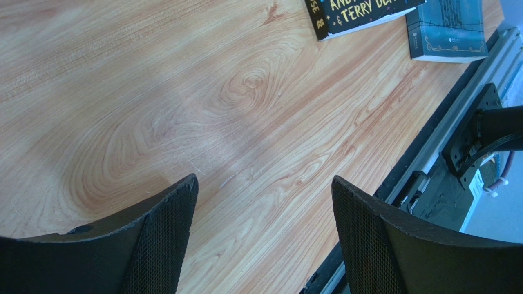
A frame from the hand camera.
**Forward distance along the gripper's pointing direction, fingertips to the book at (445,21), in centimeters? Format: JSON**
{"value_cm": 26.9}

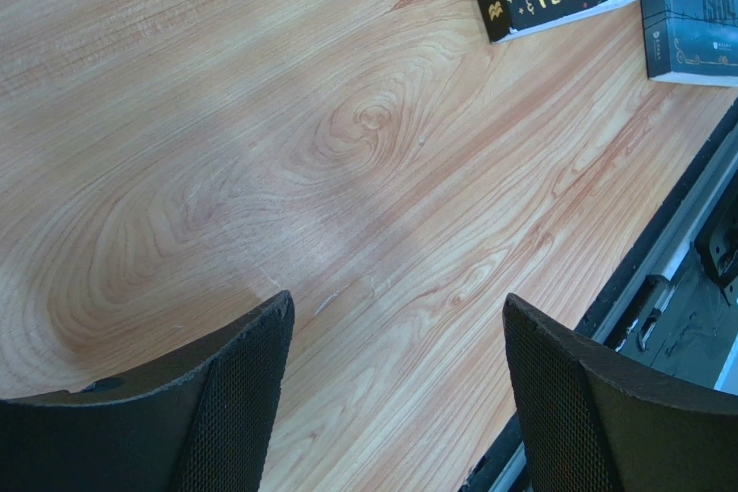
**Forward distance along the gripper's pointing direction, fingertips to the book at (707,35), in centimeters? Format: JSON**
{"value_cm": 25.0}

